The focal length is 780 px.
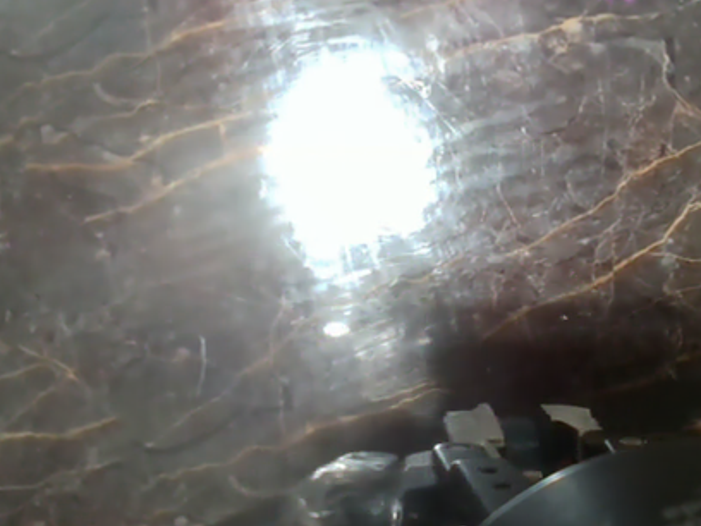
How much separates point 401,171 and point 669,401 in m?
0.124

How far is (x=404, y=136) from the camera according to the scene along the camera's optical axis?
273 mm

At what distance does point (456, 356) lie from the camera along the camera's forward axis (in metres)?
0.274

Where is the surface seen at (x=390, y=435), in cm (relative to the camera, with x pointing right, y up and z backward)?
(1.4, -6.1, -27.6)

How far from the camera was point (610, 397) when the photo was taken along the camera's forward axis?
0.271 m

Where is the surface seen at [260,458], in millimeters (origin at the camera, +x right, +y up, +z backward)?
(-32, -69, -279)

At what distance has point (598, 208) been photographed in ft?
0.885

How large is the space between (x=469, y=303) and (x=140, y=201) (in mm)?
122

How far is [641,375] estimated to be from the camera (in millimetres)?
270

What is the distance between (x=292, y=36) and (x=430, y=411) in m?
0.141

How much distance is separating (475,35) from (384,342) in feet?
0.371

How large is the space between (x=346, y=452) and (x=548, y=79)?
0.491 feet

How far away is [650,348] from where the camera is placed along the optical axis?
27.0 centimetres

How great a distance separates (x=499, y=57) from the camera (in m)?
0.271

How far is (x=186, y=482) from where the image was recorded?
0.922 ft

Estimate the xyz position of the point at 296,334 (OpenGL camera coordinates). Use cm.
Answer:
(-1.9, -2.5, -27.7)

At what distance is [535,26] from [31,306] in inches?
8.02

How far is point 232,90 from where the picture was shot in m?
0.277
